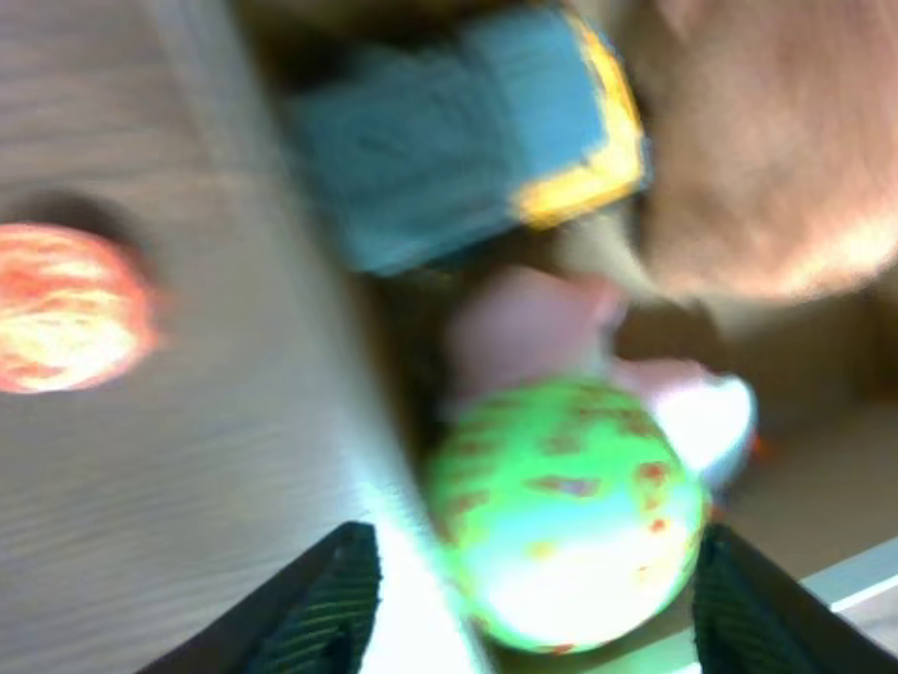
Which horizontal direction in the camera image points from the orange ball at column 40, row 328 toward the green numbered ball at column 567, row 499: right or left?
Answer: Right
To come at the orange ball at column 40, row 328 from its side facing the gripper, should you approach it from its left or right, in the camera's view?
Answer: Right
